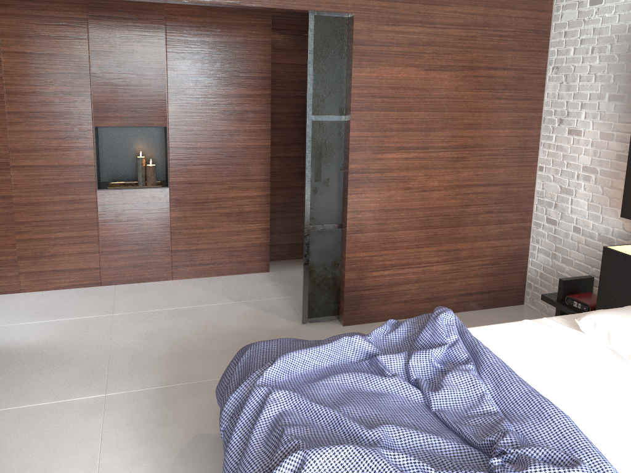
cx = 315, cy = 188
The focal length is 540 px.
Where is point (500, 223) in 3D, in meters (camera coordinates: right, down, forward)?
(1.37, 0.27, 4.05)

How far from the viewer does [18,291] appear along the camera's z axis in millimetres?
4253

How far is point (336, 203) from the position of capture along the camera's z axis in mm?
3719

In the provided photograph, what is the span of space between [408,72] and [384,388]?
2.20m

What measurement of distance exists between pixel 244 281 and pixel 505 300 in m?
2.11

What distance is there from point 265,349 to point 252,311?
5.63ft

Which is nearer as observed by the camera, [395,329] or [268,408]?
[268,408]

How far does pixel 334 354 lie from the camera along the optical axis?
2.28 m

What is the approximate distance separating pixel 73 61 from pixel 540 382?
374cm

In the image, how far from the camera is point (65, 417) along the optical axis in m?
2.70

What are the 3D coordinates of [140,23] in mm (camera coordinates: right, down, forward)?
(-1340, -1265, 4173)

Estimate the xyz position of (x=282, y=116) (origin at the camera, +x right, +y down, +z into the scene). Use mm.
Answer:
(-300, -655, 4956)

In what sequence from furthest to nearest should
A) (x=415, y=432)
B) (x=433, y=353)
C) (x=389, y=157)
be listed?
(x=389, y=157) > (x=433, y=353) > (x=415, y=432)

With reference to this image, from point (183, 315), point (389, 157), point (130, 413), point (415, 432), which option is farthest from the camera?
point (183, 315)

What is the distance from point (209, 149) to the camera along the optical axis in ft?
14.8

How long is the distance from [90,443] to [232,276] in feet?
7.53

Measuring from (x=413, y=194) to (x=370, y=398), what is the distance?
6.55ft

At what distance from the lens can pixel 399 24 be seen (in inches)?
139

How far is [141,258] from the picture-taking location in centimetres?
450

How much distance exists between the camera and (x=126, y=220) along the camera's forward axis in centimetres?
441

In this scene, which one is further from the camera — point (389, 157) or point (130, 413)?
point (389, 157)

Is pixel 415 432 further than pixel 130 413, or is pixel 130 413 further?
pixel 130 413

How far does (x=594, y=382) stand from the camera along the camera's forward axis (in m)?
2.30
